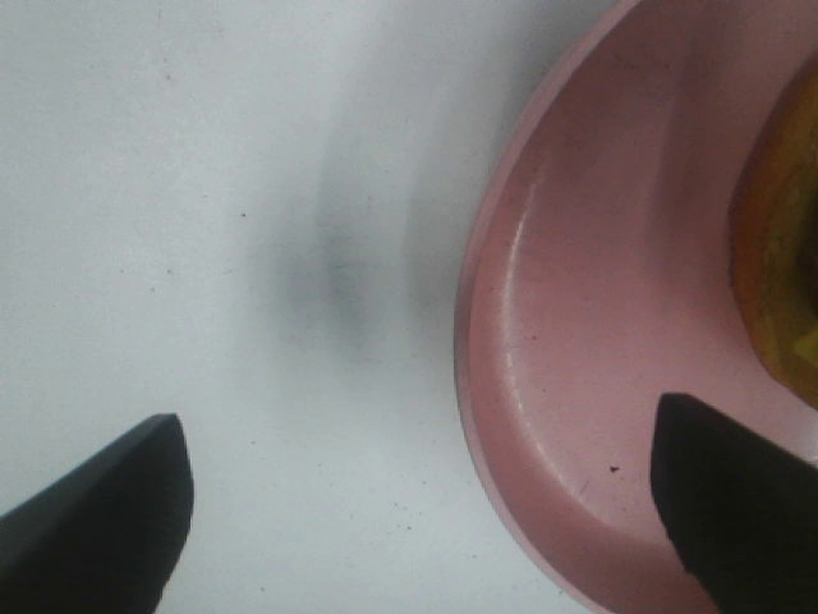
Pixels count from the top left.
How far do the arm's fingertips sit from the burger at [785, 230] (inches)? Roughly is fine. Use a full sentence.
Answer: The distance separating the burger at [785, 230] from the fingertips is 4 inches.
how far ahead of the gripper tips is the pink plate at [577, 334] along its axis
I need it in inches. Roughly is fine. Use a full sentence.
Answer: Moving straight along its axis, the tool tip reaches the level of the pink plate at [577, 334] after 2 inches.
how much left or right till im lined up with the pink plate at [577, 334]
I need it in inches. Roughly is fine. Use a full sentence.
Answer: The left-right offset of the pink plate at [577, 334] with respect to the end effector is 2 inches to the right.
